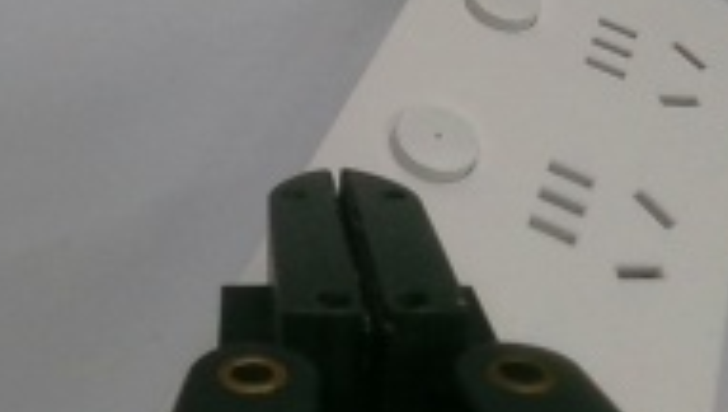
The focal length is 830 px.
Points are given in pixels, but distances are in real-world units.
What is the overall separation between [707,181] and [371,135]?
0.06 metres

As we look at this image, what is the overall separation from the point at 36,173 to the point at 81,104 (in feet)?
0.07

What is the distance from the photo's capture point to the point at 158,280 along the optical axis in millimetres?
147

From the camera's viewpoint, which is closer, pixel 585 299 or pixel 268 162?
pixel 585 299

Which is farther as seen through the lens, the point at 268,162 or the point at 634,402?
the point at 268,162

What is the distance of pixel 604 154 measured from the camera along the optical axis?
0.481 ft

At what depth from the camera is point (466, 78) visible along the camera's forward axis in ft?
0.49

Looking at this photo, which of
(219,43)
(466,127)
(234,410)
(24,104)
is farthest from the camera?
(219,43)

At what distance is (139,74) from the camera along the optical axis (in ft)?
0.57

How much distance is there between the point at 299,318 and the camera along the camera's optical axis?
79 mm

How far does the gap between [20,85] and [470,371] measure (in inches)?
5.00

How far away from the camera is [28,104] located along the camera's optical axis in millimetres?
163

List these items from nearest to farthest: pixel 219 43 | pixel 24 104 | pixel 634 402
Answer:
pixel 634 402
pixel 24 104
pixel 219 43

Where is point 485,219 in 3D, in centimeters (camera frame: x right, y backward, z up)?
(1.8, -13.2, -0.2)

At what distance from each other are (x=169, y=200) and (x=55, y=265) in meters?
0.03

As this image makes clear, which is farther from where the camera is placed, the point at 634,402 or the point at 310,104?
the point at 310,104

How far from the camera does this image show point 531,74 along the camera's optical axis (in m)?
0.15

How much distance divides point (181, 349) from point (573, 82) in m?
0.09

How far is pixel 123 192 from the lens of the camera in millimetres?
156

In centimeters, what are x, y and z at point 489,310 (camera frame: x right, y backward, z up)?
(1.8, -12.3, -1.5)

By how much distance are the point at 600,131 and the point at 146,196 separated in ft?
0.27

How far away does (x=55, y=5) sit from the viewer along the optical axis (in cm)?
18.0

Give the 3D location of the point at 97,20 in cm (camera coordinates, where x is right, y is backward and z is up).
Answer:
(-6.0, -18.0, 4.2)
